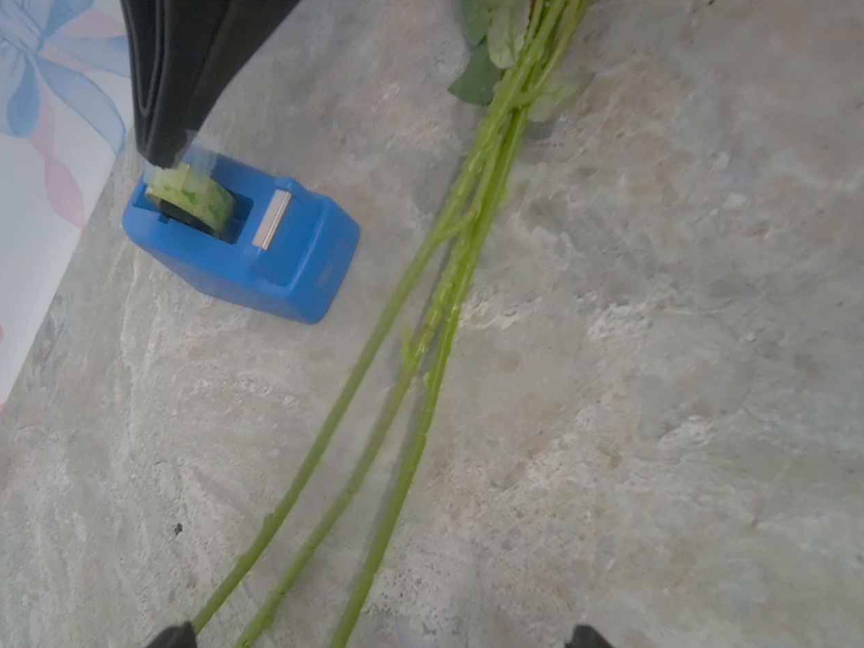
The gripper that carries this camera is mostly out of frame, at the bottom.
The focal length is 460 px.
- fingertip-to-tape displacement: 8 cm left, then 6 cm up, then 16 cm forward
